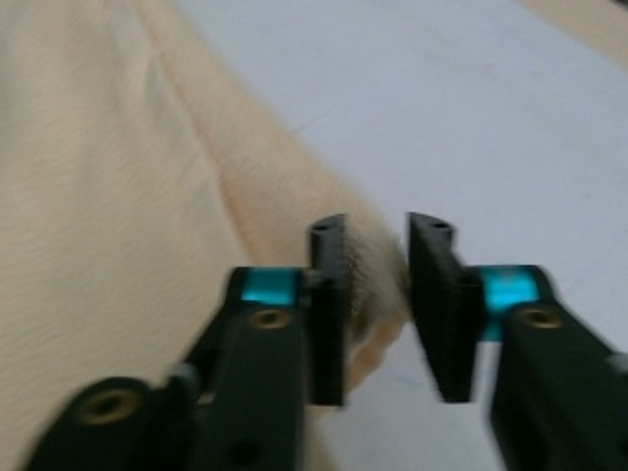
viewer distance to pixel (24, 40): 24 cm
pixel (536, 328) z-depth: 6 cm
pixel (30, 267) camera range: 18 cm
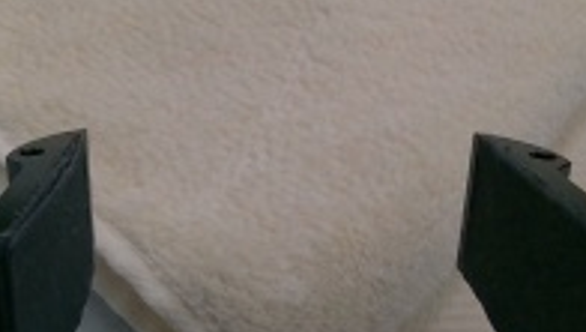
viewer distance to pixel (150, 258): 12 cm
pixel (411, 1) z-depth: 20 cm
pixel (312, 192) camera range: 15 cm
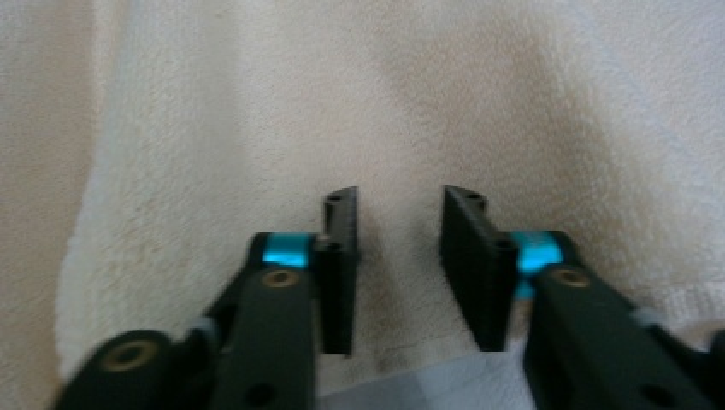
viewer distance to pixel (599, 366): 5 cm
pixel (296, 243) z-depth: 9 cm
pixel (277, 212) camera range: 16 cm
